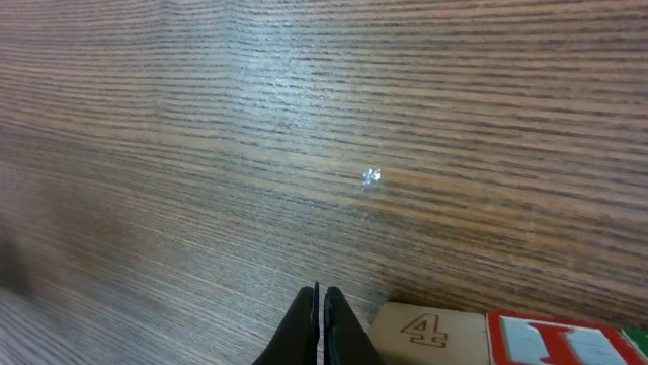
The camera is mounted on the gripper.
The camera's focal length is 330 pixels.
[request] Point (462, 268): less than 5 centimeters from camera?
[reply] No.
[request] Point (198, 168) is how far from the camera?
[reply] Looks like 13.9 centimeters.
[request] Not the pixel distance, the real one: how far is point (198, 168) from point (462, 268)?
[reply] Just about 10.7 centimeters.
